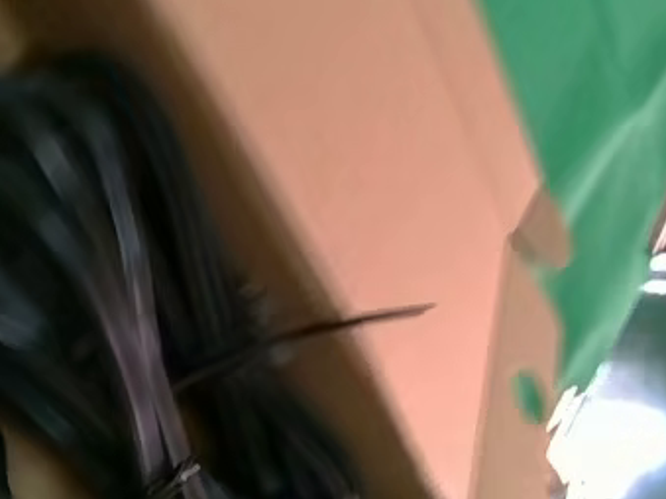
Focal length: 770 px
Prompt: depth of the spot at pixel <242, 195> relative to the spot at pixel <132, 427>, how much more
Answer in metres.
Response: 0.036

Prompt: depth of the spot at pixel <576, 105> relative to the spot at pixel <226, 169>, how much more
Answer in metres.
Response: 0.267

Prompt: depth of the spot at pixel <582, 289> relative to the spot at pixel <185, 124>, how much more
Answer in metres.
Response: 0.287

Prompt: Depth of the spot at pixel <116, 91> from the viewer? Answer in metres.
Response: 0.191

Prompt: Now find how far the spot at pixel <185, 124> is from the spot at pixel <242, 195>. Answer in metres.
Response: 0.025

